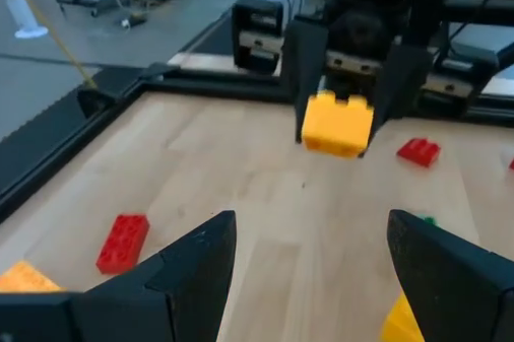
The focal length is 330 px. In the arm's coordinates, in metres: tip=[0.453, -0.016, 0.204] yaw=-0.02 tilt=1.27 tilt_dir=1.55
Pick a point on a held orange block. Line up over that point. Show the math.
Held orange block: at (336, 124)
Spot straight below the gripper: below the image
Error right in the image: about 0.019 m
Error up in the image: about 0.078 m
Image right, in the arm's axes = (cos(yaw), sin(yaw)) = (cos(-0.02), sin(-0.02)) = (1.000, -0.020)
Image up, in the arm's axes = (-sin(yaw), cos(yaw)) = (0.020, 1.000)
Move = error right * image right + error up * image up = 0.019 * (1.000, -0.020) + 0.078 * (0.020, 1.000) = (0.021, 0.078) m
New position = tip + move = (0.453, -0.016) + (0.021, 0.078) = (0.474, 0.062) m
Distance to move = sqrt(0.021^2 + 0.078^2) = 0.081 m
Lined up before the move (within 0.02 m)? 0.081 >= 0.02, so no
